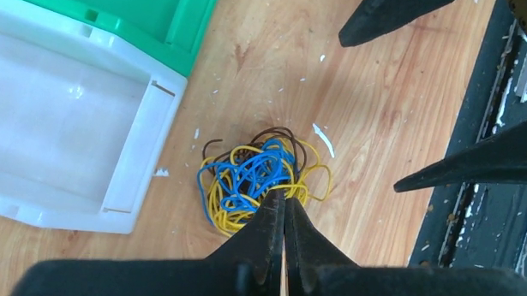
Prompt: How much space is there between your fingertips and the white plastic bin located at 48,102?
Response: 23.5 centimeters.

